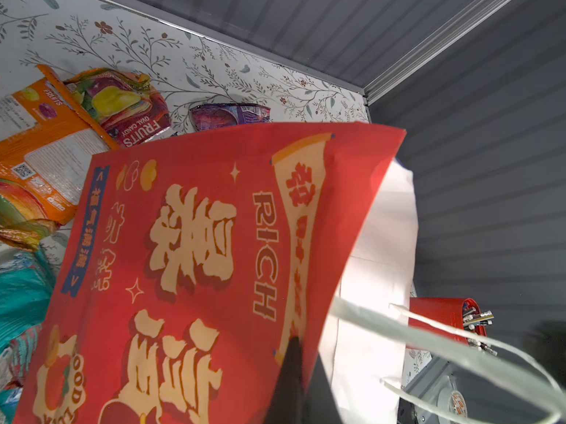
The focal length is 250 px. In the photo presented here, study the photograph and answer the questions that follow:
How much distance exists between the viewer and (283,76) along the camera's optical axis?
546mm

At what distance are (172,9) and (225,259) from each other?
0.518m

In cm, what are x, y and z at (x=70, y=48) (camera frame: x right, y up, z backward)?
(-27.0, 19.7, -33.5)

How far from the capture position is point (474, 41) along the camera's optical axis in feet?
1.792

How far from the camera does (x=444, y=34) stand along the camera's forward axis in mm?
581

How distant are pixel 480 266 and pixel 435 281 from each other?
0.121 meters

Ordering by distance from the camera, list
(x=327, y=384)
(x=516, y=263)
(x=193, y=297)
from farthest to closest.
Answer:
1. (x=516, y=263)
2. (x=193, y=297)
3. (x=327, y=384)

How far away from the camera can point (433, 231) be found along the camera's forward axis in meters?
0.651

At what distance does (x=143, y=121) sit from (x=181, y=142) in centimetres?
21.5

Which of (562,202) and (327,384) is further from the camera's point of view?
(562,202)

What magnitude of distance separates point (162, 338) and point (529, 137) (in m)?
0.706

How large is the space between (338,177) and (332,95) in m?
0.622

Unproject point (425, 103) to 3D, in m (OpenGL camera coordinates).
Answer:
(0.396, 0.281, -0.649)

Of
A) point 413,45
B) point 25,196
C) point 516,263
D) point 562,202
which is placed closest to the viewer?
point 25,196

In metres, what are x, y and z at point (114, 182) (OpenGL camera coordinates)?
(-0.115, 0.020, -0.179)

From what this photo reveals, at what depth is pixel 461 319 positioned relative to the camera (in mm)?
427

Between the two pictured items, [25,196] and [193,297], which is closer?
[193,297]

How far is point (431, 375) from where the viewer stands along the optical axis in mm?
582

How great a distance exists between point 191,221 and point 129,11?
1.439 feet

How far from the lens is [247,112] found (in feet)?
1.362

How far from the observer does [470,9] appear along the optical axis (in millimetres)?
527

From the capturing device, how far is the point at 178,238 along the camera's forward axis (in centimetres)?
12.3

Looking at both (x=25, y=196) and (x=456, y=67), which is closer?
(x=25, y=196)
